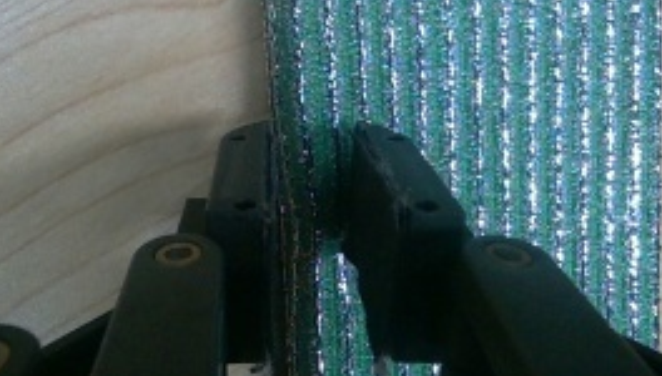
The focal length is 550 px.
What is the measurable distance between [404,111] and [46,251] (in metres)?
0.077

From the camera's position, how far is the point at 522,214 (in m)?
0.122

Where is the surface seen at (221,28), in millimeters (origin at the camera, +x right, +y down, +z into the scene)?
(-23, -34, 111)

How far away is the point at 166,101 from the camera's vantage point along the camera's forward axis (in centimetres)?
10.9

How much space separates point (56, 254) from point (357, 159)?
0.064 metres

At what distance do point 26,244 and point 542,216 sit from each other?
108mm

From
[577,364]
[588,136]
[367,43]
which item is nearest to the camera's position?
[577,364]

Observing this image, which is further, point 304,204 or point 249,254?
point 304,204

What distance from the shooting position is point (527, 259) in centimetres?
7.5

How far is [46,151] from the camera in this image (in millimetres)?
102

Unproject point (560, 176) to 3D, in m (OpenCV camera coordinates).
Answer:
(0.048, -0.003, 0.123)

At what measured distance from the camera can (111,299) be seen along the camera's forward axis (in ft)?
0.363

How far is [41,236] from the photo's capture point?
4.10 inches

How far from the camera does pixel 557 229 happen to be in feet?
0.412

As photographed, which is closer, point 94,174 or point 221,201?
point 221,201

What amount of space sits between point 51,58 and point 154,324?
6.8 centimetres

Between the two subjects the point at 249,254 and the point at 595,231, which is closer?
the point at 249,254

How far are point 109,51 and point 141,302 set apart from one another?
0.063m

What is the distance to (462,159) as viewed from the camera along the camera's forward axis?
0.114 m

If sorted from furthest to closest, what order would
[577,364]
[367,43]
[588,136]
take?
1. [588,136]
2. [367,43]
3. [577,364]

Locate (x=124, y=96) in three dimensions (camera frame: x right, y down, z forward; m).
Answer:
(-0.042, -0.019, 0.106)

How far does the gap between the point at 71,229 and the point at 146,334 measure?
59mm

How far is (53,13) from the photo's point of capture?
0.099 m
